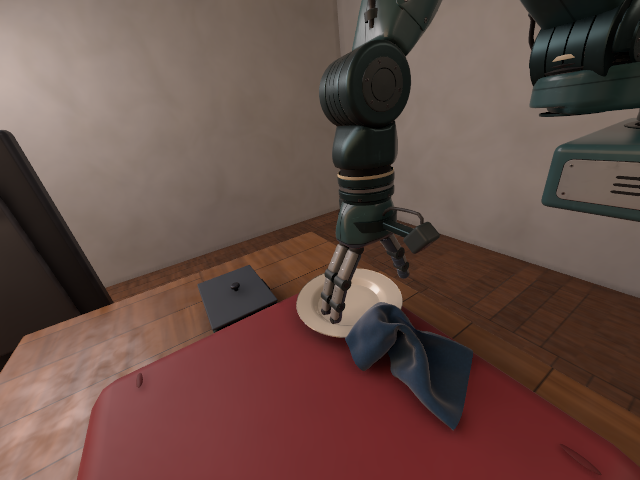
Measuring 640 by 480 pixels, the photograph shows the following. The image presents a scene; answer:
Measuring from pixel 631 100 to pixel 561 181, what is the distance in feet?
0.40

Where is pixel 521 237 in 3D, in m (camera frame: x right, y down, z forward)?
(1.492, -0.019, 1.882)

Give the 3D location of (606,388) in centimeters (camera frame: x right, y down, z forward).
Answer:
(119.6, 62.0, 106.1)

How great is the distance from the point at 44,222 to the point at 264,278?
3.173 feet

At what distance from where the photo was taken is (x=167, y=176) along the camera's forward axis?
7.548 ft

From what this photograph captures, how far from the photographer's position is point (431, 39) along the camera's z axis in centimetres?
196.0

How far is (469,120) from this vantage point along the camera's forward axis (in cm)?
192.0

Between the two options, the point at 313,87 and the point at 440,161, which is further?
the point at 313,87

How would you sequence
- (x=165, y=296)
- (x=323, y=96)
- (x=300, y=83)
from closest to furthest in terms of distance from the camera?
(x=323, y=96) < (x=165, y=296) < (x=300, y=83)

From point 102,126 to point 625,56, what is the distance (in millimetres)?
2726

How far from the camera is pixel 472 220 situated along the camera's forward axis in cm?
215.5

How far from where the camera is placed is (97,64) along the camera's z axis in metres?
1.86

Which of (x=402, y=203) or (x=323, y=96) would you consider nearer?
(x=323, y=96)

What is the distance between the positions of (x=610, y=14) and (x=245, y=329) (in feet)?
2.00

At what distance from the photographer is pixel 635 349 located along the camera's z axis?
1196mm

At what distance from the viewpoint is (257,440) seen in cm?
27.2

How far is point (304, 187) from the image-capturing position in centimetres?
308.0

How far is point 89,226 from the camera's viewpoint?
6.951 ft

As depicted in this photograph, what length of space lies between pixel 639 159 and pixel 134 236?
113.09 inches

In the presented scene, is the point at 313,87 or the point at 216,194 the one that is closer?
the point at 216,194

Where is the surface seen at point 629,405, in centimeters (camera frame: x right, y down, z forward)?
(121.3, 64.9, 99.6)

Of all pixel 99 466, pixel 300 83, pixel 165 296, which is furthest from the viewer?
pixel 300 83

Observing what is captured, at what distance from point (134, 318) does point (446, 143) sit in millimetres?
2357
